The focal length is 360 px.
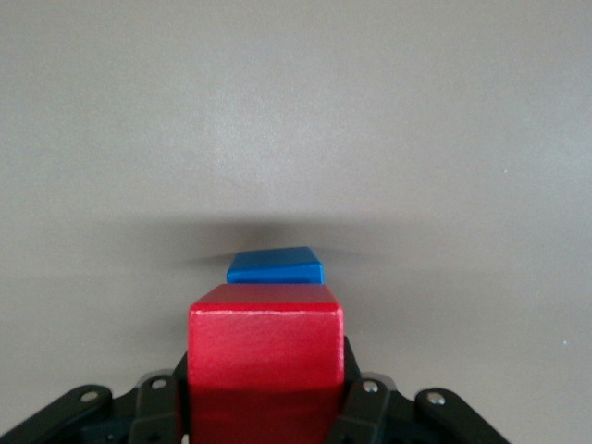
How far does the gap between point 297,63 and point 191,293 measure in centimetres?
15.8

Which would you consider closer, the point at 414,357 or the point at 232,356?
the point at 232,356

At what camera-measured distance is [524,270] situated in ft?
0.81

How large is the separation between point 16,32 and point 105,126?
6.9 centimetres

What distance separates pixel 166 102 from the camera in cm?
21.4

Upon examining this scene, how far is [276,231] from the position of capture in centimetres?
22.8

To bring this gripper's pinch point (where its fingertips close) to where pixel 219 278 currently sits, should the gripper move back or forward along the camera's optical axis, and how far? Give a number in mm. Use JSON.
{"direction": "forward", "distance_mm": 65}

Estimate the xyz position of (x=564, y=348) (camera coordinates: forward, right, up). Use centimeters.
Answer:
(25.5, 19.2, -9.0)

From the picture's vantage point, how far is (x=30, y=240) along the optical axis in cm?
21.6

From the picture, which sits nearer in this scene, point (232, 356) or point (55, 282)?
point (232, 356)

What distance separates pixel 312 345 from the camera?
119 millimetres

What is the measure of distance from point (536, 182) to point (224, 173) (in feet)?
0.68

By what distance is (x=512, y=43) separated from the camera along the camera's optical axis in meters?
0.23

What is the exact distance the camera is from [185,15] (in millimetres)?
210

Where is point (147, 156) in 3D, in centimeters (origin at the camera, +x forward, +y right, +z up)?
(21.7, -9.2, 4.1)

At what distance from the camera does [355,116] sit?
225 mm

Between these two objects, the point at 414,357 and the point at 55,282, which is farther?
the point at 414,357

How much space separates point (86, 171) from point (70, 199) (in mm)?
20

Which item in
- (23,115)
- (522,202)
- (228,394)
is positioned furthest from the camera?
(522,202)

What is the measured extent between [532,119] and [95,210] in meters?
0.29

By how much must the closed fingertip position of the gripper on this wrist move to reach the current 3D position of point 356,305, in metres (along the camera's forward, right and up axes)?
(0.074, 0.049, 0.005)

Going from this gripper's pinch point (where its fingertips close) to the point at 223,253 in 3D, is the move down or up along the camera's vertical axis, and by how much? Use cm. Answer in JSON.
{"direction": "up", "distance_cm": 4.1}

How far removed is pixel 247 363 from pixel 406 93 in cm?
18.9

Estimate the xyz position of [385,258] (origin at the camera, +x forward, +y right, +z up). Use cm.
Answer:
(23.6, 5.7, -2.3)

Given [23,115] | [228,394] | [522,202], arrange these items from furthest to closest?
[522,202]
[23,115]
[228,394]

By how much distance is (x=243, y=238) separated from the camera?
227mm

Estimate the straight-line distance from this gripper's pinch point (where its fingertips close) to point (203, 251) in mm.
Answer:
90
